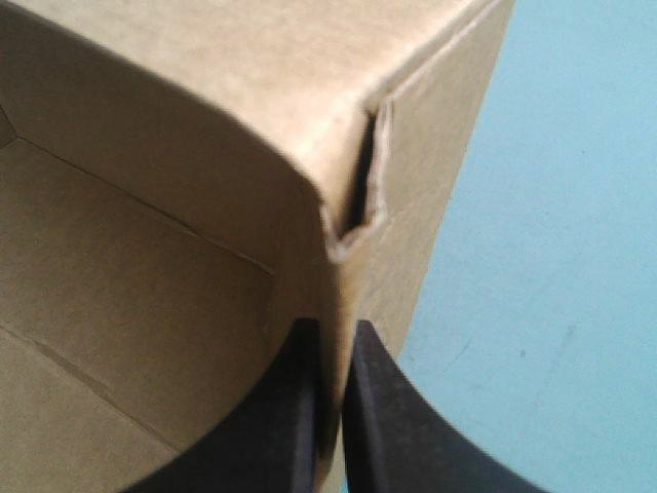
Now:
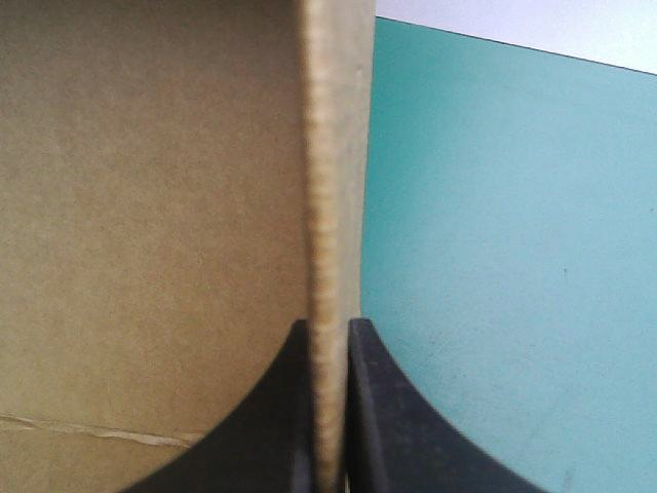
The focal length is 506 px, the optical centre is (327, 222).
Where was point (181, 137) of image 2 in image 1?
out of view
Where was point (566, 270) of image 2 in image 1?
[583, 149]
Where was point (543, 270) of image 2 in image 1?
[563, 145]
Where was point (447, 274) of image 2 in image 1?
[469, 133]
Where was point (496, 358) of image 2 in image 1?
[511, 219]
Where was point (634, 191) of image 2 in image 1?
[650, 90]
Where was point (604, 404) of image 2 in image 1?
[608, 272]
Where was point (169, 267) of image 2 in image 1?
out of view
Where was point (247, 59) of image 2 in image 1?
out of view
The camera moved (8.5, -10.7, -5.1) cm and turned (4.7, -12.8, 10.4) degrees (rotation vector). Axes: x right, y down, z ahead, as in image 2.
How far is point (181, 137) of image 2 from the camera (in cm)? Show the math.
Same point in image 1: out of view, so can't triangulate
Estimated depth ≈ 17.1 cm
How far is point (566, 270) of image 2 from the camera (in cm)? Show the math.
Same point in image 1: (583, 149)
Lens distortion: small
Without the rotation = (583, 149) rotated by (-4.7, 12.8, -10.4) degrees = (723, 121)
Disparity in x = 723 - 566 = 157 px
Pixels from centre = 723 - 327 = 396 px
Depth = (focal length * move right - pixels from centre * move ahead) / disparity = (506 * 8.5 - 396 * (-5.1)) / 157 = (4301 - (-2019.6)) / 157 = 6320.6 / 157 = 40.3 cm
